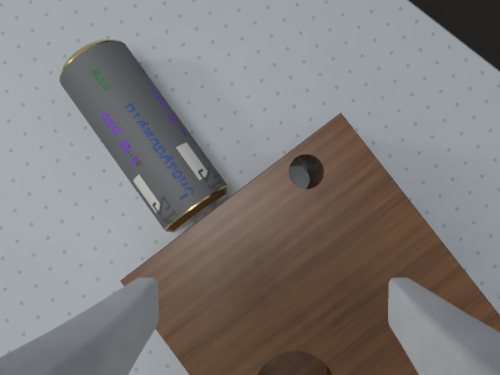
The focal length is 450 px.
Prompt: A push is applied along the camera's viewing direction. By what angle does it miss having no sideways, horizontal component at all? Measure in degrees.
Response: approx. 3°

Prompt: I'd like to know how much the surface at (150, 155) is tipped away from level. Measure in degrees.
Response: approx. 3°

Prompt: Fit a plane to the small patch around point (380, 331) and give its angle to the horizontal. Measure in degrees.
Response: approx. 0°

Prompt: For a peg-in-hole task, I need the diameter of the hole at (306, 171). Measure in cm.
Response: approx. 2.1 centimetres

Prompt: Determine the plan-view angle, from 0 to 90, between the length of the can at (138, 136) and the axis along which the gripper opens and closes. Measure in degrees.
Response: approx. 54°

